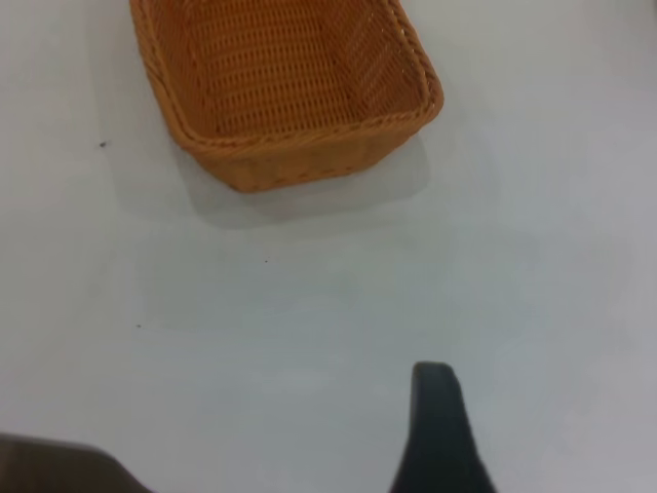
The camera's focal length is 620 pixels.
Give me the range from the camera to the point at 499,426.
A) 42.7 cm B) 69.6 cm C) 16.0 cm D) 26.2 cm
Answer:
A
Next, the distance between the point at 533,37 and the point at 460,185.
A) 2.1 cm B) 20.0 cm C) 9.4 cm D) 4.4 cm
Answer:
B
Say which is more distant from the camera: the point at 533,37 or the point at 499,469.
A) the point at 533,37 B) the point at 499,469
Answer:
A
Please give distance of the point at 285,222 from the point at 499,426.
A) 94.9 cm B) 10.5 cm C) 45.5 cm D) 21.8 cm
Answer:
D
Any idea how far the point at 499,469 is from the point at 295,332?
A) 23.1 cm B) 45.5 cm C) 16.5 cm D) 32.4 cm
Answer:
C
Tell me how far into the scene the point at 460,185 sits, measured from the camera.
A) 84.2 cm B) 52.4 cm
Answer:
B
